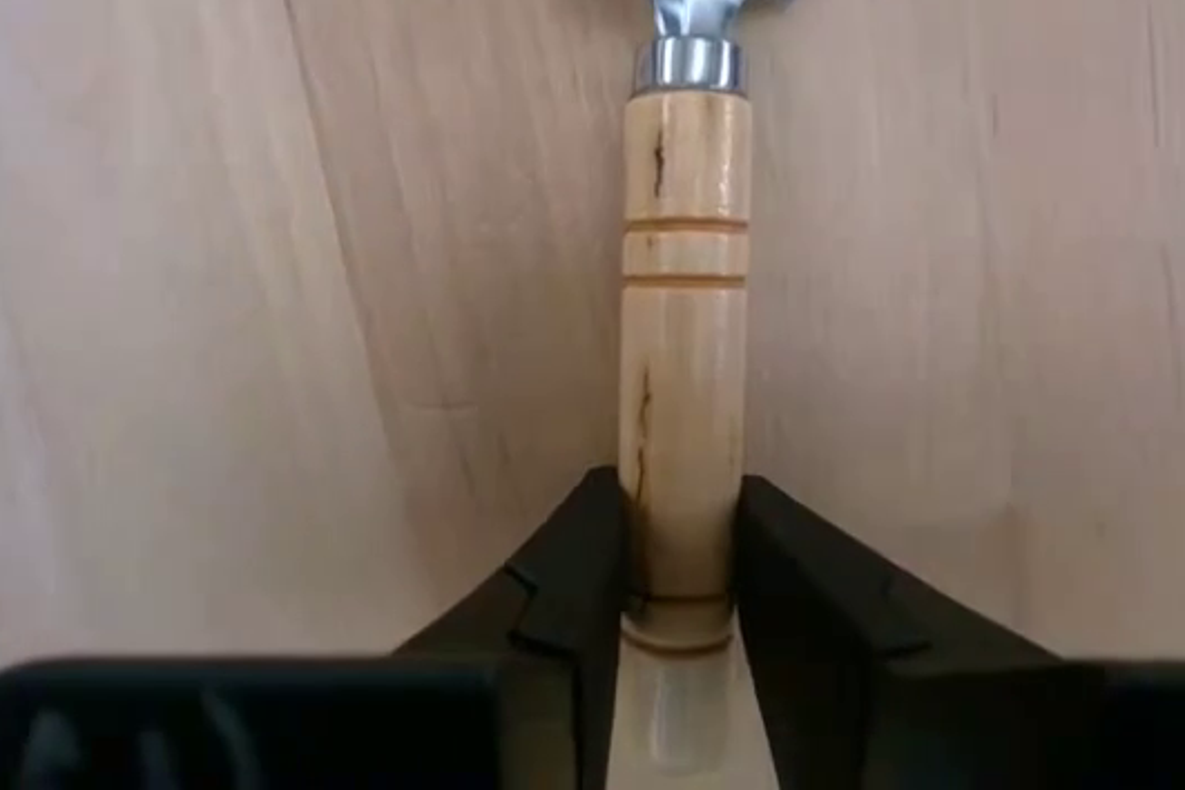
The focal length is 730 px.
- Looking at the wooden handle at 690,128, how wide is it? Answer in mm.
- Probably around 16 millimeters.
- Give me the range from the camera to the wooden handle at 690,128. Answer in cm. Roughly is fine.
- 9 centimeters, roughly.
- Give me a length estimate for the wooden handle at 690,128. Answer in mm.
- around 71 millimeters
